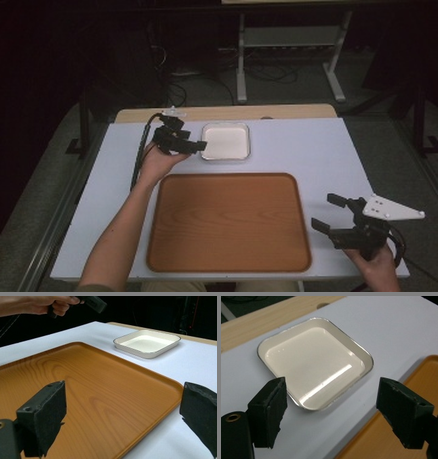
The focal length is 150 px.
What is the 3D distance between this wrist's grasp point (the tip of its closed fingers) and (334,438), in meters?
0.112

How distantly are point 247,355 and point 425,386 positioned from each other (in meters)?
0.308

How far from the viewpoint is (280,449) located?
0.587ft

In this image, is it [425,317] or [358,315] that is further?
[425,317]

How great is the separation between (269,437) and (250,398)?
161 millimetres

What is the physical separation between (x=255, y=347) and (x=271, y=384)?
0.652ft

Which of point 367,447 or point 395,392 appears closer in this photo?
point 395,392

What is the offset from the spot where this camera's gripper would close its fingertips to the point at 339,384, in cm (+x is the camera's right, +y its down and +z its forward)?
(1.4, 0.4, 12.8)

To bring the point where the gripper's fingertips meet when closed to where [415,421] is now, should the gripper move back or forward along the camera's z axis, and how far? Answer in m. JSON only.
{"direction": "back", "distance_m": 0.042}

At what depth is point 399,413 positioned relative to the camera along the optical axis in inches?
3.20

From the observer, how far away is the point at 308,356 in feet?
0.853

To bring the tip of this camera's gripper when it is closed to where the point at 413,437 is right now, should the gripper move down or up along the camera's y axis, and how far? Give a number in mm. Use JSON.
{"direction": "down", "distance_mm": 22}

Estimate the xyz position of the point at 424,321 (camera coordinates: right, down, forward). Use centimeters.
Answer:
(23.1, -13.7, 37.4)

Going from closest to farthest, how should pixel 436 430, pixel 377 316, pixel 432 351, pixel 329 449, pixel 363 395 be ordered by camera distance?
1. pixel 436 430
2. pixel 329 449
3. pixel 363 395
4. pixel 432 351
5. pixel 377 316

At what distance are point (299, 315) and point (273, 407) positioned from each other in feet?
1.010

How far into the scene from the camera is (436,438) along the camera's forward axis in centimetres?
6.4

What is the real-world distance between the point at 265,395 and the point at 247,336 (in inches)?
10.05

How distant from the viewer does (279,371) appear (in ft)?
0.767

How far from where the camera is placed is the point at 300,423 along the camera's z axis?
0.200m

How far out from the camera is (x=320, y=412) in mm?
212

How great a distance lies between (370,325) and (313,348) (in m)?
0.148

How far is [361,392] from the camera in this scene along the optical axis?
9.48 inches

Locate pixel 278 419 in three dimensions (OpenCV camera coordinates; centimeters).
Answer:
(-2.9, 2.3, 8.0)

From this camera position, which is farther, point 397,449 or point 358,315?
point 358,315

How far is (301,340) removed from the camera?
275 millimetres

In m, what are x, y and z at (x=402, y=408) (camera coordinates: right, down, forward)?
(0.038, 0.016, 0.079)

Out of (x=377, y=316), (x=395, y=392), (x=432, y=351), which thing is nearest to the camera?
(x=395, y=392)
